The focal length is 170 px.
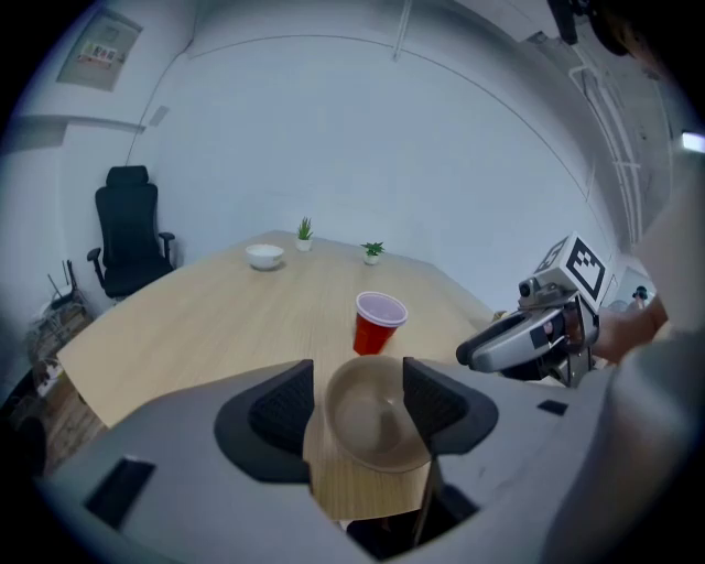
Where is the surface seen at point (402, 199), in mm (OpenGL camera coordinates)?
(282, 485, -932)

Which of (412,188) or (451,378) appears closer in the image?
(451,378)

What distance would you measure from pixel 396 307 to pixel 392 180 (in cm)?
91.5

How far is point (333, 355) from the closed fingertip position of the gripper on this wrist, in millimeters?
139

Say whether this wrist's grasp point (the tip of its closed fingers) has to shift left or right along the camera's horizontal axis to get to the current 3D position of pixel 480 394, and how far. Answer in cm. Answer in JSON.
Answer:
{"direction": "right", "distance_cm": 3.4}

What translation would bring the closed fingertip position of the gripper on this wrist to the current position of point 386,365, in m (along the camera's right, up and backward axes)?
(0.027, -0.047, -0.069)

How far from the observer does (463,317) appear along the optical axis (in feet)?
1.415

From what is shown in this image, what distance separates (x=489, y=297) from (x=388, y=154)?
141.3 cm

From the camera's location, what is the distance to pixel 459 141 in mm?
781

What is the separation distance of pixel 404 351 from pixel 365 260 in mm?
467

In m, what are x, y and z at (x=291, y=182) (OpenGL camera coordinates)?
(-0.384, 0.579, -0.866)

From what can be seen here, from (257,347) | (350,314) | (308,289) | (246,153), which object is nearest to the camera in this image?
(257,347)

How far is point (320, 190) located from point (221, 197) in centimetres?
67.4

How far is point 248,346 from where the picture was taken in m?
0.199

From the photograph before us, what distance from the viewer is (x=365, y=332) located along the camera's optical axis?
0.714 ft

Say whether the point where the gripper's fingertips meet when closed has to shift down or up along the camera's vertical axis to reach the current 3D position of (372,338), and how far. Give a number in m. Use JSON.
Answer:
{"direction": "down", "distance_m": 0.027}

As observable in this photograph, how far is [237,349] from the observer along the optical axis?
18.8 centimetres

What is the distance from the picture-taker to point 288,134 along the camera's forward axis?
751 mm

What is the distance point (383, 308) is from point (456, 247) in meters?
1.079

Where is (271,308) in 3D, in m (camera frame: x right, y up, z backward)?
(-0.157, -0.055, -0.286)

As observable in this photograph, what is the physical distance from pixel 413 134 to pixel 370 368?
1.187 m

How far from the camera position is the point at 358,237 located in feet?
3.310

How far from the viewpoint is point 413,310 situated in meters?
0.414

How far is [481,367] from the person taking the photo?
4.99 inches

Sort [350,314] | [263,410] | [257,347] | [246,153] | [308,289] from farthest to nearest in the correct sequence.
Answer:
[246,153]
[308,289]
[350,314]
[257,347]
[263,410]

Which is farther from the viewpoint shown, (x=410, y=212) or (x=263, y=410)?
(x=410, y=212)

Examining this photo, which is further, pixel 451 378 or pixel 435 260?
pixel 435 260
